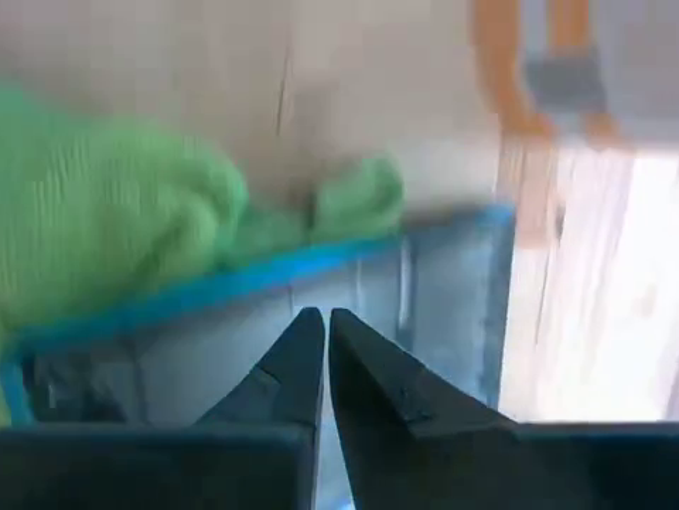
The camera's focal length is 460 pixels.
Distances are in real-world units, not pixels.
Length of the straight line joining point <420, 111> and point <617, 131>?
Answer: 6.4 centimetres
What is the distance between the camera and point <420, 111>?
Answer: 17.5 centimetres
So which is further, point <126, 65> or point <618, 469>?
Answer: point <126, 65>
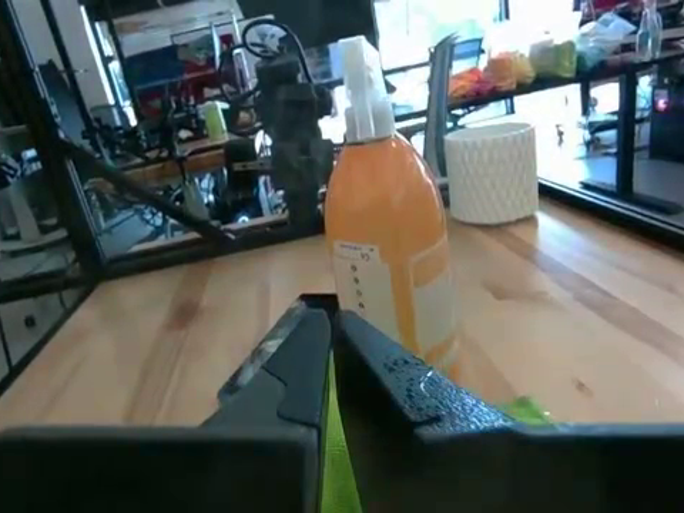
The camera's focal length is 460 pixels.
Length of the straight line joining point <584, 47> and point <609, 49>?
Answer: 18.4 centimetres
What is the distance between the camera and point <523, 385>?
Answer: 35.8 centimetres
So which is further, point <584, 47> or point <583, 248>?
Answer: point <584, 47>
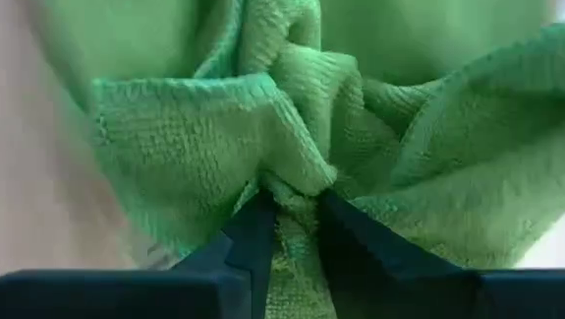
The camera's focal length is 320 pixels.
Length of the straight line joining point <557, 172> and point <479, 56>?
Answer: 4.7 centimetres
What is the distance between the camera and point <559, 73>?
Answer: 9.2 centimetres
